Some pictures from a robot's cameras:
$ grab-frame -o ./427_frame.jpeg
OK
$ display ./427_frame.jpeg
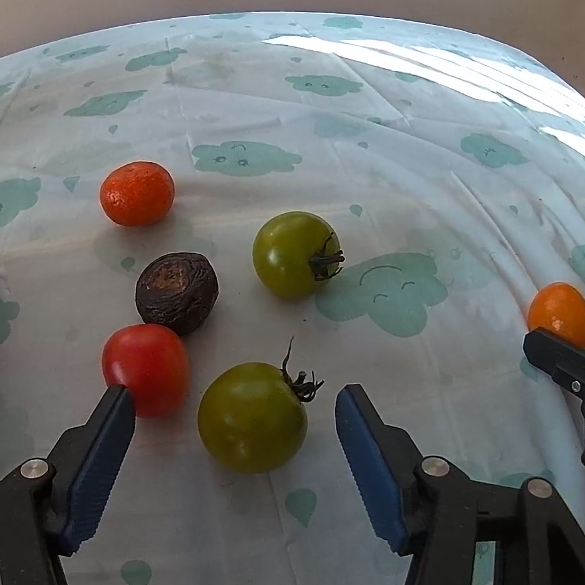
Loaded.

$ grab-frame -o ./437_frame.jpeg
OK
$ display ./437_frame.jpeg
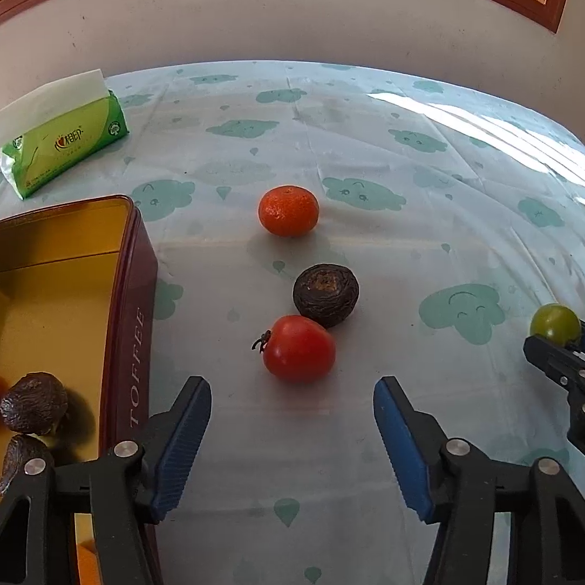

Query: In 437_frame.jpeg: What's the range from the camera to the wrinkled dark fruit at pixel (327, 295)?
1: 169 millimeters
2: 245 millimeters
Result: 1
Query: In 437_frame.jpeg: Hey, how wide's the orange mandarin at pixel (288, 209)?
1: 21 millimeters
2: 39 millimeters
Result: 2
